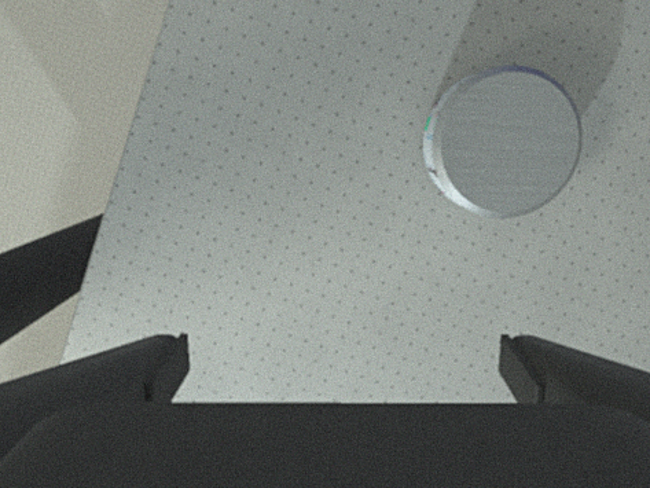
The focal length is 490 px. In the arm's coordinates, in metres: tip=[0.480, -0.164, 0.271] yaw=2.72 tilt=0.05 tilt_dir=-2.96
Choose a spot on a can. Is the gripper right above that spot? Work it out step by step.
Can: pixel (503, 140)
Spot straight below the gripper: (330, 206)
Offset right in the picture ≈ 0.096 m
Offset up in the picture ≈ 0.041 m
Picture right, in the arm's axes = (cos(yaw), sin(yaw)) = (cos(2.72), sin(2.72)) = (-0.912, 0.409)
Picture up, in the arm's axes = (-sin(yaw), cos(yaw)) = (-0.409, -0.912)
Move = offset right × picture right + offset up × picture up = 0.096 × (-0.912, 0.409) + 0.041 × (-0.409, -0.912) = (-0.104, 0.002) m
Goal = tip + move = (0.480, -0.164) + (-0.104, 0.002) = (0.376, -0.162) m
Distance to move = √((-0.104)² + 0.002²) = 0.104 m
Lined up (within 0.02 m)? 0.104 ≥ 0.02, so no
